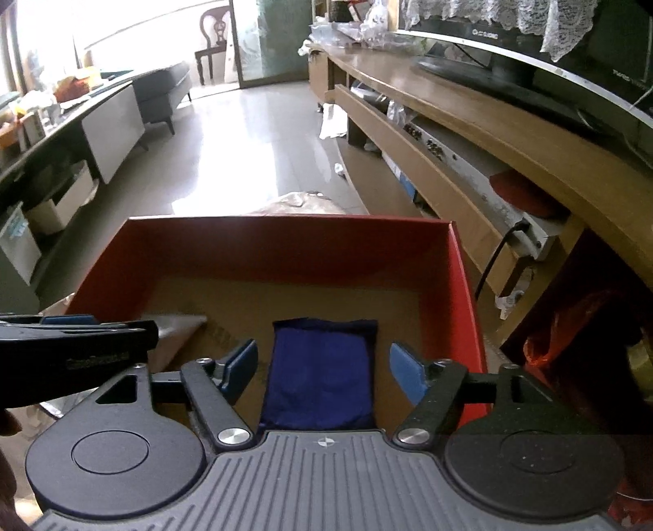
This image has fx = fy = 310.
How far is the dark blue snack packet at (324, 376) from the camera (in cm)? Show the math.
True size ≈ 7.0 cm
Edges: (267, 375), (373, 377)
Apparent size = √((373 − 267)² + (377 − 375)²) = 106 px
Distance = focal length × true size ÷ apparent size = 310 × 7.0 ÷ 106 = 20.5 cm
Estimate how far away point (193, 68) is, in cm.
236.6
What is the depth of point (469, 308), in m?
0.155
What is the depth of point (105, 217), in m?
0.880
